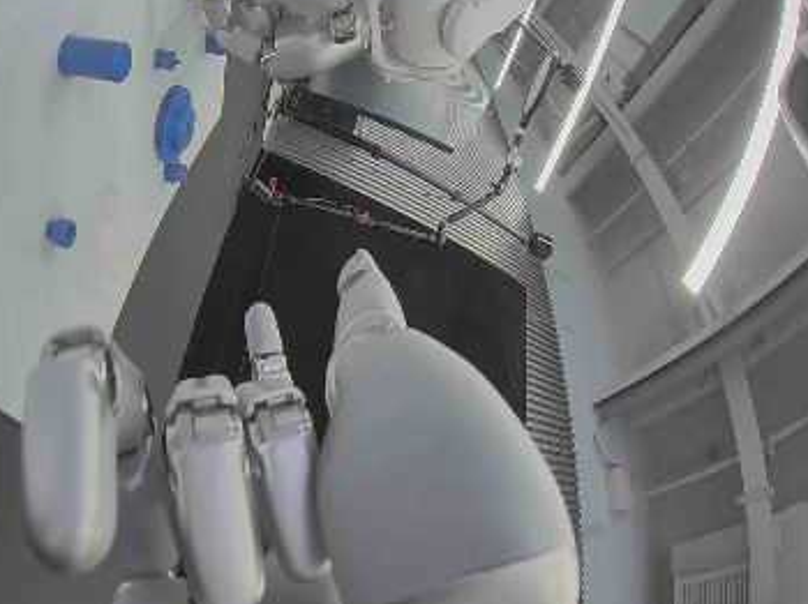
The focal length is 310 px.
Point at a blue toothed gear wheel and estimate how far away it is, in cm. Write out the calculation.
Pixel: (176, 114)
Edge pixels: (175, 86), (175, 162)
Apparent span = 162 - 86 = 76 px
Physical span ≈ 5.9 cm
Distance from the camera = focal length · physical span / apparent span = 310 · 5.9 / 76 = 24.1 cm
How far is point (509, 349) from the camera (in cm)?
123.2
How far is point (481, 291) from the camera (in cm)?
126.3
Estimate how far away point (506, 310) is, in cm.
129.3
